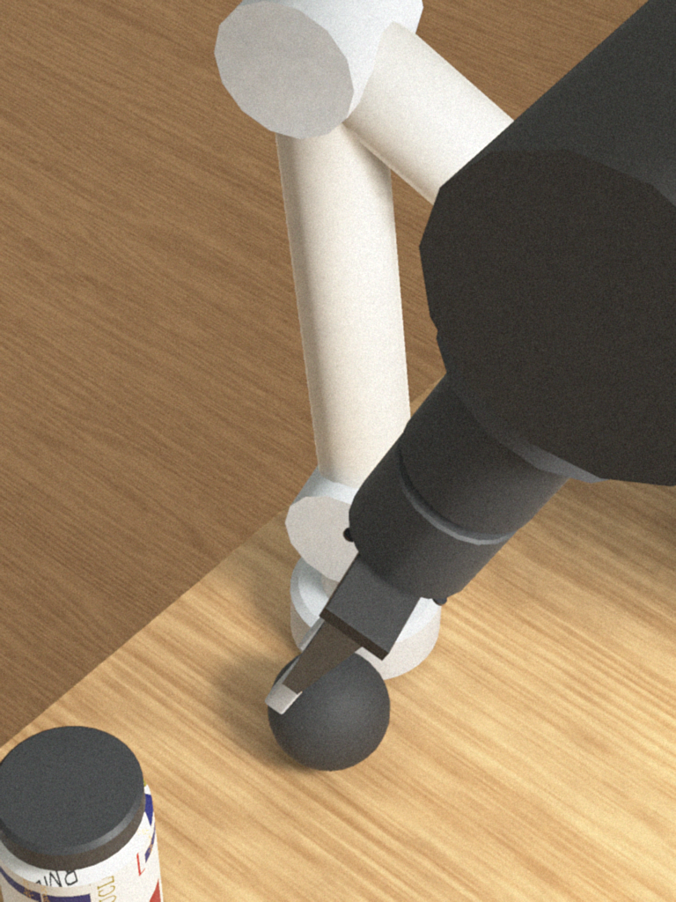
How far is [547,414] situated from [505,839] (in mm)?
402

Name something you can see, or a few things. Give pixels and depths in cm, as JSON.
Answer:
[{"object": "ball", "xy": [334, 717], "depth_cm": 82.4}]

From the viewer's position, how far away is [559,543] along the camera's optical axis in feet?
3.161

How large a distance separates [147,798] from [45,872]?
0.050 meters

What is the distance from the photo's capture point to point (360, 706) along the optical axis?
0.828 m

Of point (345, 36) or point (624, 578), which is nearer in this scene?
point (345, 36)

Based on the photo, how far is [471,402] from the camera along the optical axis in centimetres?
50.9

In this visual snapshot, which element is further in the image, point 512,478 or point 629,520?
point 629,520

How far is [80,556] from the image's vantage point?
183.0 centimetres

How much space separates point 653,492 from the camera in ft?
3.247

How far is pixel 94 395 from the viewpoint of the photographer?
1991 mm

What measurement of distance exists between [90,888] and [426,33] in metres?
1.938

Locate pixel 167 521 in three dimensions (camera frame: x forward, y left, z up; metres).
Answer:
(1.865, 0.172, -0.071)

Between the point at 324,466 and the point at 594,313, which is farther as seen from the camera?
the point at 324,466

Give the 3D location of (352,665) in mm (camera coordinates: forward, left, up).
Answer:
(838, -7, -97)

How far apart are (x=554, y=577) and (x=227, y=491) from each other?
3.191ft

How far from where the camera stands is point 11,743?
87.2cm

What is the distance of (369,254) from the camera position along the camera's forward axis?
73.8 cm
